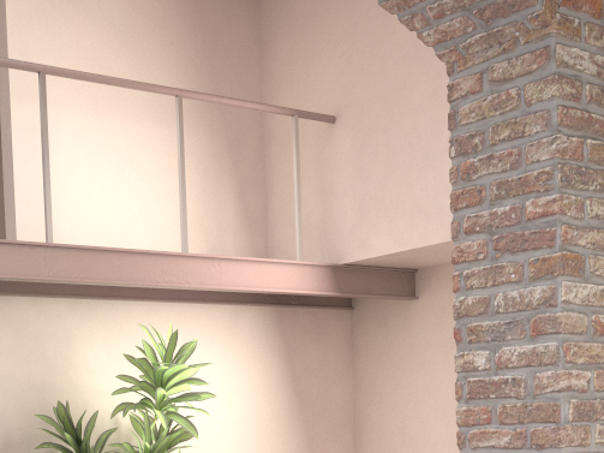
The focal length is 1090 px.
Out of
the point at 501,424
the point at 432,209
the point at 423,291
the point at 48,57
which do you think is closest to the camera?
the point at 501,424

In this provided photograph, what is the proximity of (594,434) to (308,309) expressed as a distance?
512 centimetres

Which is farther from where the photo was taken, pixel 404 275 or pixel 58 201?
pixel 404 275

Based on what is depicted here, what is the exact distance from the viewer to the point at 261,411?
7.63m

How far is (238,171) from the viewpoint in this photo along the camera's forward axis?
7967 millimetres

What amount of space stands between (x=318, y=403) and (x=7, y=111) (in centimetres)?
292

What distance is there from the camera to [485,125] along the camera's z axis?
3.24 metres

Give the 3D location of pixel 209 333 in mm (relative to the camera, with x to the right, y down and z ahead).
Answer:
(-632, 724, 7473)

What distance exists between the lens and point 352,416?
320 inches

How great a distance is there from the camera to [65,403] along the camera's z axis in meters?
6.73

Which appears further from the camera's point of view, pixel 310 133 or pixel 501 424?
pixel 310 133

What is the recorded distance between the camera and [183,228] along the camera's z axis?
21.8 ft

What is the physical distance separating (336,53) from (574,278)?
4744mm

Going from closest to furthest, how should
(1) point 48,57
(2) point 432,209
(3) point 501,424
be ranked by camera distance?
(3) point 501,424, (2) point 432,209, (1) point 48,57

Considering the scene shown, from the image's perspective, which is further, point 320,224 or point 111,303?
point 320,224

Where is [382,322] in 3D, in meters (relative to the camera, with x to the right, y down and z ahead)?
(0.59, 0.70, 7.98)

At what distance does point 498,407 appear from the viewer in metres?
3.07

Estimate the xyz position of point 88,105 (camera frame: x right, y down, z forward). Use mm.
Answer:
(-1376, -753, 7318)

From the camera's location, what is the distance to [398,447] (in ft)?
25.3

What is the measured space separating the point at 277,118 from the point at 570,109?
16.6ft

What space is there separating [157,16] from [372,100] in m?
1.63

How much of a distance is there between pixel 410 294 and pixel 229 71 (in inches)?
79.4

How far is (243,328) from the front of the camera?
7651 millimetres
